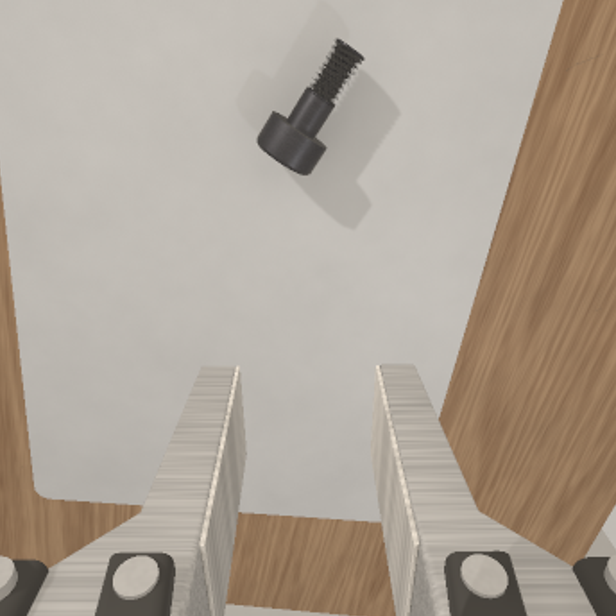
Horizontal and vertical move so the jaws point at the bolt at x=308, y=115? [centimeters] 0.2 centimetres right, 2.2 centimetres up
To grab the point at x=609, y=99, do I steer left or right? right
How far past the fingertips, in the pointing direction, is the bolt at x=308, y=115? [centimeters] about 22.9 centimetres
